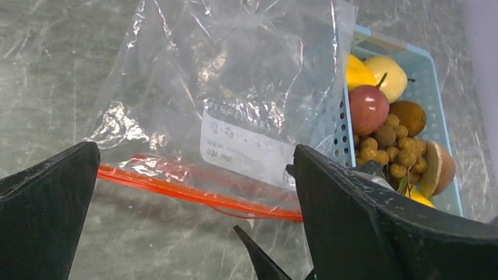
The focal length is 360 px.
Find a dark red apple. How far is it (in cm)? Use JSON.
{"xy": [368, 102], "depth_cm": 42.9}
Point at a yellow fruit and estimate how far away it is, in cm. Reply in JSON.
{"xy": [394, 84], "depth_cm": 51.1}
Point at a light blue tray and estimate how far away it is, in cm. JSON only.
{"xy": [414, 60], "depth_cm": 55.9}
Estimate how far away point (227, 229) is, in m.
0.408
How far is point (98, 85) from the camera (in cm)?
38.1
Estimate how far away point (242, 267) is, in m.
0.404
